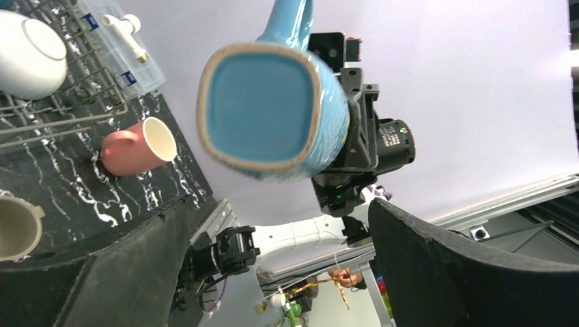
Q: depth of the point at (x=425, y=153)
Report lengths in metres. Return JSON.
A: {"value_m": 0.795}
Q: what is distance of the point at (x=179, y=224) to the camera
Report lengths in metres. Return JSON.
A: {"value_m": 0.130}
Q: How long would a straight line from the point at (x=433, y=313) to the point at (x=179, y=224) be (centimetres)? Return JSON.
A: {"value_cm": 10.2}
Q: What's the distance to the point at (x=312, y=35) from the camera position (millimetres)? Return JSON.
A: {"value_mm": 300}
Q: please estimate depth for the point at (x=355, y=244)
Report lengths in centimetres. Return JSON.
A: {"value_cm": 61.2}
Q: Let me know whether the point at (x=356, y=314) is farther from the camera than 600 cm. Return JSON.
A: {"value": false}
